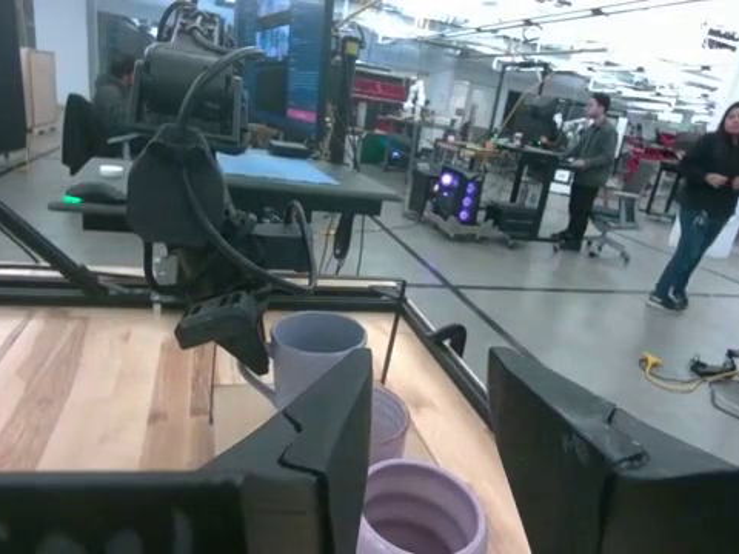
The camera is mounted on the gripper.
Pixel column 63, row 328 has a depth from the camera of 0.7 m.
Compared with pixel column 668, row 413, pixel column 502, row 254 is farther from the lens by 2.1 m.
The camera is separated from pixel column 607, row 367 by 2.7 m.
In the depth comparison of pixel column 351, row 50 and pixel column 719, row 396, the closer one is pixel column 351, row 50.
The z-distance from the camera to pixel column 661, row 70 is 5.1 m.
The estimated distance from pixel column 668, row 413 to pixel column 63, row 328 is 2.5 m.
